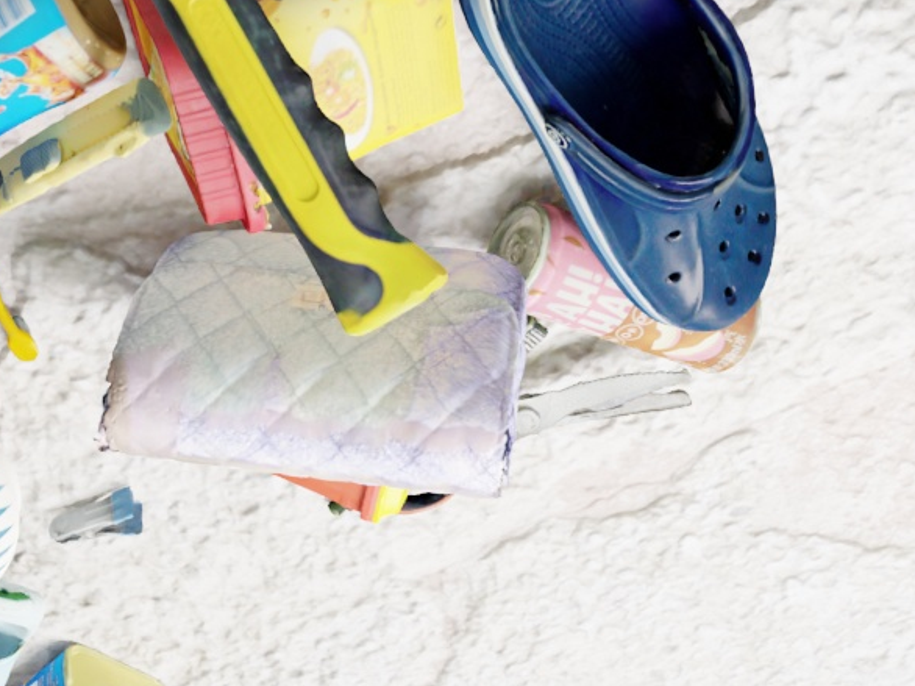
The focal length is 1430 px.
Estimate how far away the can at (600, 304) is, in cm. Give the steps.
Edges: (494, 236), (740, 360)
Real size across the line of sight ≈ 14.7 cm
Apparent size = √((740 - 494)² + (360 - 236)²) = 275 px
Distance from the camera = focal length · real size / apparent size = 1430 · 14.7 / 275 = 76.4 cm
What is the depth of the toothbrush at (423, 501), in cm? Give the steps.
Edges: (328, 509), (548, 333)
Real size across the line of sight ≈ 16.6 cm
Apparent size = √((548 - 328)² + (509 - 333)²) = 282 px
Distance from the camera = focal length · real size / apparent size = 1430 · 16.6 / 282 = 84.2 cm
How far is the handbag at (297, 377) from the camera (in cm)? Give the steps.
Edges: (121, 328), (521, 383)
Real size across the line of sight ≈ 19.5 cm
Apparent size = √((521 - 121)² + (383 - 328)²) = 404 px
Distance from the camera = focal length · real size / apparent size = 1430 · 19.5 / 404 = 69.0 cm
